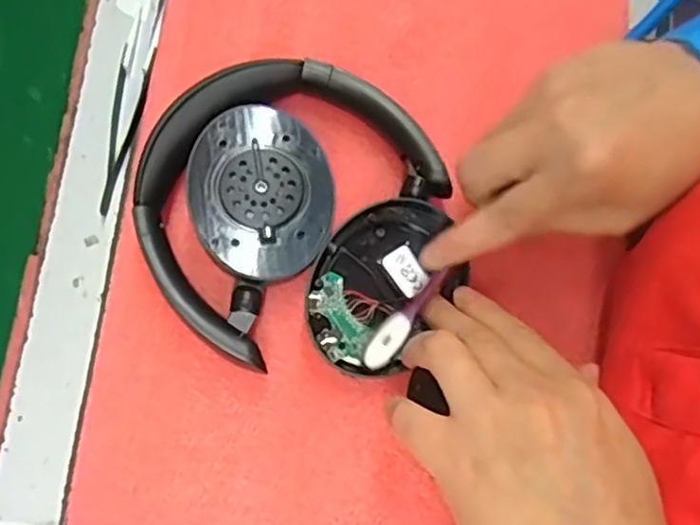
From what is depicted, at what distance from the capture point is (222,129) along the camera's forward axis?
0.333 m

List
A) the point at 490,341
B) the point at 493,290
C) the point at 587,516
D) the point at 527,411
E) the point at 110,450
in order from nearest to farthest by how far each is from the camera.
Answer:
the point at 587,516
the point at 527,411
the point at 490,341
the point at 110,450
the point at 493,290

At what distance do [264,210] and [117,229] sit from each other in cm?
9.0

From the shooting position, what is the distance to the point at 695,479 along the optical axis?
0.808ft

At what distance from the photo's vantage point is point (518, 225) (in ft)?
0.956

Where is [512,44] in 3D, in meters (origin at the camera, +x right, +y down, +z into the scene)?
(0.093, -0.124, 0.387)

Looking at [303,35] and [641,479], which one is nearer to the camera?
[641,479]

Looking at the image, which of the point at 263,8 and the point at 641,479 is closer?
the point at 641,479

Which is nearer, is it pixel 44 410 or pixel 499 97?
pixel 44 410

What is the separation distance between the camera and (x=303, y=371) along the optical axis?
0.336 metres

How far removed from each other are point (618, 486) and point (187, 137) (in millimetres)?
239

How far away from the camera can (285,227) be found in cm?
32.4

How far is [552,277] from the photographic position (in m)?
0.359

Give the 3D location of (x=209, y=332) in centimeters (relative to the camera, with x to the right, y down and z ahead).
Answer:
(-6.6, 3.3, 31.4)

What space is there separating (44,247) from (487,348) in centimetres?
23.6

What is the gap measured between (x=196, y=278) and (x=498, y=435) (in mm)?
177

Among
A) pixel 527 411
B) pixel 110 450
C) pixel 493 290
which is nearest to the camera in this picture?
pixel 527 411

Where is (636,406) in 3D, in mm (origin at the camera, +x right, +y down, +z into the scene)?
(118, 59, 284)

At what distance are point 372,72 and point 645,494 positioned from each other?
252 mm

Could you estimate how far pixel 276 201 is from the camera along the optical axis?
0.326 m

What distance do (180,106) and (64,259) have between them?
0.340 feet

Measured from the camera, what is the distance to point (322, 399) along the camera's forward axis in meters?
0.333

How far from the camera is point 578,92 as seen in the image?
0.283 meters
